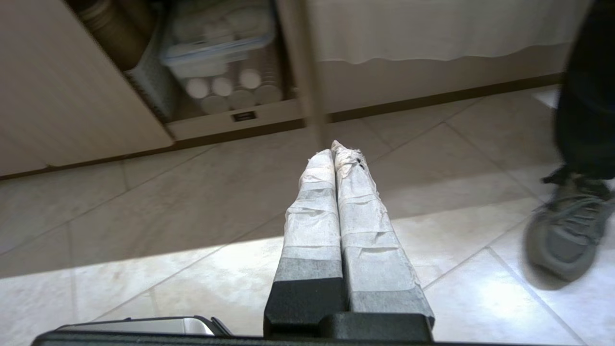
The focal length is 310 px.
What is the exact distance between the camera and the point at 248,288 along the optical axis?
71.8cm

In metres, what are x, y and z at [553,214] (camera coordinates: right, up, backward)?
(0.524, -0.089, -0.662)

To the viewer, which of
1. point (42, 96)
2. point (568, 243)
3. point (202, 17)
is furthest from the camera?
point (202, 17)

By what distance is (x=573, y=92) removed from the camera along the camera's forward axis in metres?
0.57

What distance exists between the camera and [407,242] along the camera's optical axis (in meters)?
0.73

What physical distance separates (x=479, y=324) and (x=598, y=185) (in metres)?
0.37

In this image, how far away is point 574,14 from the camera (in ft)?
2.33

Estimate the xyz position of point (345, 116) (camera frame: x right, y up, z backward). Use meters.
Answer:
(0.109, 0.175, -0.949)

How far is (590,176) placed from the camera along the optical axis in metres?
0.62

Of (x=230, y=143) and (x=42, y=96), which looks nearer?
(x=42, y=96)

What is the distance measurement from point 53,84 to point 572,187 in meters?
1.19

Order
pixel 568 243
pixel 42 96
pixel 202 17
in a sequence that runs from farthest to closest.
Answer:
pixel 202 17 → pixel 42 96 → pixel 568 243

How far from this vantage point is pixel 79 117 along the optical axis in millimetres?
812

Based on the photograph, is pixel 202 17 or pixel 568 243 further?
pixel 202 17

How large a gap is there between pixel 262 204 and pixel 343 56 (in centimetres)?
43.0

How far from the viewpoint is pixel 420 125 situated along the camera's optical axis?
3.016 feet

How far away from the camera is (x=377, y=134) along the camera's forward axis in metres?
0.92

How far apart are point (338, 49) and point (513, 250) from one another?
60.5cm

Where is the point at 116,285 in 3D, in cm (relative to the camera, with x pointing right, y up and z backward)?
(-48.4, -28.1, -77.0)

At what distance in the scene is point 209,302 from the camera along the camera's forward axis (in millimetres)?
712

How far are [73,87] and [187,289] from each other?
554mm

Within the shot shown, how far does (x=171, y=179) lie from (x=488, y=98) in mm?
988
